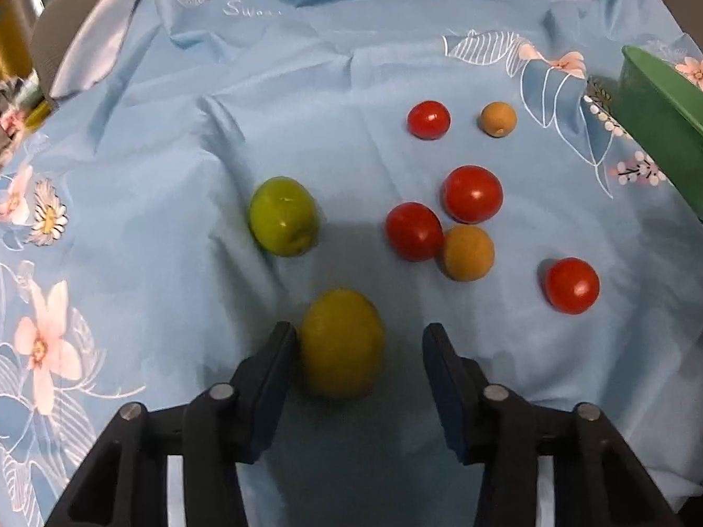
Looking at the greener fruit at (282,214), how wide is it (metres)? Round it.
0.03 m wide.
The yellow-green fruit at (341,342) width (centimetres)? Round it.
It measures about 3 cm.
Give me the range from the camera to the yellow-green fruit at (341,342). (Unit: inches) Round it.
It's about 4 in away.
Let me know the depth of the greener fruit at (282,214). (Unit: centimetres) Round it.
Close to 14 cm.
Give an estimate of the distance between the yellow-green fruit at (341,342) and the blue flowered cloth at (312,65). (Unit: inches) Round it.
Best guess: 8 in.
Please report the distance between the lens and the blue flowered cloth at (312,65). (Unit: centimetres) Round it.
It's roughly 20 cm from the lens.
